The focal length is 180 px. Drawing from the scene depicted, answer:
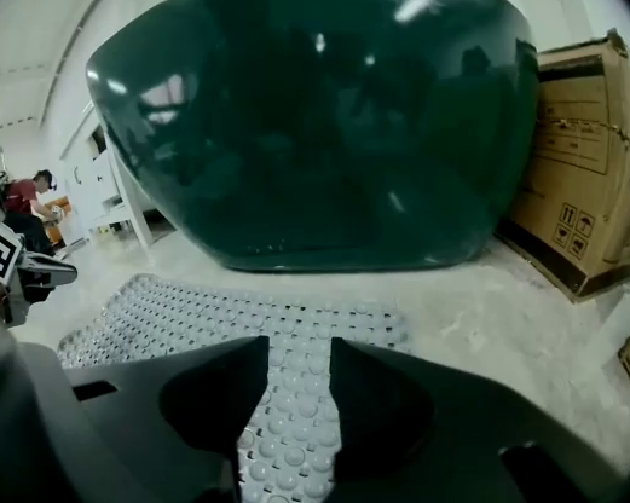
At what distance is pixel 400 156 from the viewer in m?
0.233

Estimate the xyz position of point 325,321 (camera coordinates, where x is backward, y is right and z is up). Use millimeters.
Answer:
(-274, 18, -108)

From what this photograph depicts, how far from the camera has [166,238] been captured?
75.0 cm

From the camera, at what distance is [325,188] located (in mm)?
277

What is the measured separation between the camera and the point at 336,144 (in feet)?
0.760

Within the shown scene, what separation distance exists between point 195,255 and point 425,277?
2.189 ft

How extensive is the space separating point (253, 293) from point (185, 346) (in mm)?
157

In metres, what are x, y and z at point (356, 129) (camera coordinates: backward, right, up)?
(-0.217, 0.057, 0.163)

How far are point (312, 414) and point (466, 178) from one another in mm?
387

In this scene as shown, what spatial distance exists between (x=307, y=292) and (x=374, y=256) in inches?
5.95

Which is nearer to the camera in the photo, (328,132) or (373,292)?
(328,132)

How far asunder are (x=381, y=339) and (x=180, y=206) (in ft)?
1.464

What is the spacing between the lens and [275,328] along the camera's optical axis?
0.266 m

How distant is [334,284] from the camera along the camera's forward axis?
36.7 cm

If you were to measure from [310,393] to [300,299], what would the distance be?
0.166 m

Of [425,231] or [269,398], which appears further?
[425,231]

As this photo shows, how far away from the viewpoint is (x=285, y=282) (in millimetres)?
388

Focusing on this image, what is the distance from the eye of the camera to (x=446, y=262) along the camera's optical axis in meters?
0.364

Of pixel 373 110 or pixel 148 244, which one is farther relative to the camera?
pixel 148 244

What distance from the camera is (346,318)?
0.909 ft

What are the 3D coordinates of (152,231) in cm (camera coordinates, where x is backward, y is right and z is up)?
(-89.4, -100.7, 12.4)

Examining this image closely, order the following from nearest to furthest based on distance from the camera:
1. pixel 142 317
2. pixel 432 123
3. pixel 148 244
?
pixel 432 123, pixel 142 317, pixel 148 244

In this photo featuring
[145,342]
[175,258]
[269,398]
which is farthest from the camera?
[175,258]
